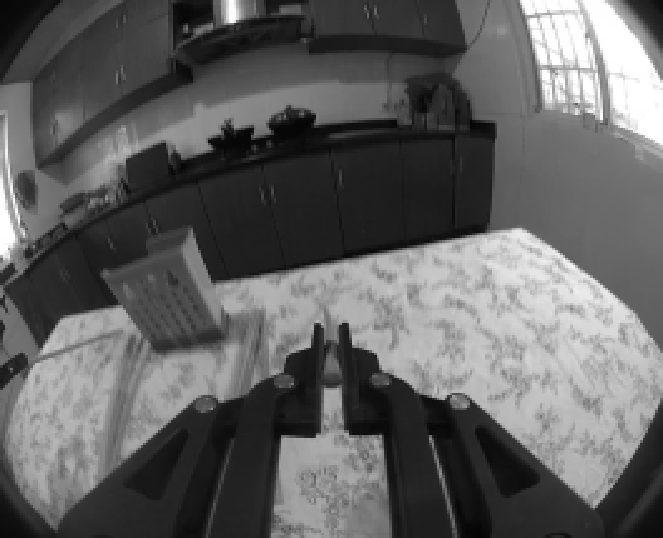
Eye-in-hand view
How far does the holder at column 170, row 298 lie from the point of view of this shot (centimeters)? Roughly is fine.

26 cm.

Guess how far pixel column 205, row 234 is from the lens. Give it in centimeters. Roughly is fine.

137 cm.

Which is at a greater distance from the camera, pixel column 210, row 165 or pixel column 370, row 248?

Pixel column 370, row 248.

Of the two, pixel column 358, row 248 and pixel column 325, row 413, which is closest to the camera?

Pixel column 325, row 413.

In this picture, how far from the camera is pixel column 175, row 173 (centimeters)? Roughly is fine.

154 cm.

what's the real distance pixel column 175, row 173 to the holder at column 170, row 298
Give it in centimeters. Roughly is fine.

177 cm.

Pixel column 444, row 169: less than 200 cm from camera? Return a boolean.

True

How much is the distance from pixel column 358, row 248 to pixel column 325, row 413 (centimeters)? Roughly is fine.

143 cm.

